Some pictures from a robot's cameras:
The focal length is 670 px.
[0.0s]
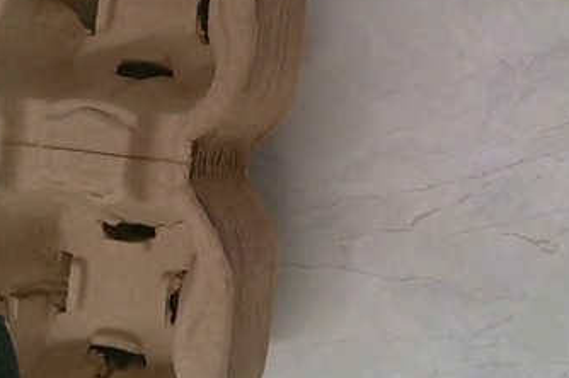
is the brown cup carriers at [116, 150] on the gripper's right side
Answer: No.
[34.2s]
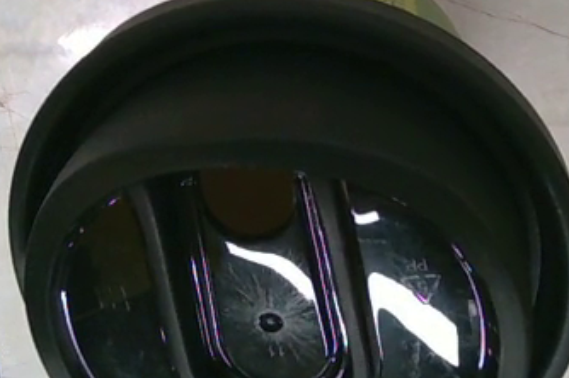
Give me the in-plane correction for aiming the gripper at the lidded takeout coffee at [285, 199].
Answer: About 0.005m left and 0.023m up.
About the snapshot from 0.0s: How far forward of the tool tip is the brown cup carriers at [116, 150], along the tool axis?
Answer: 0.115m along the approach axis.
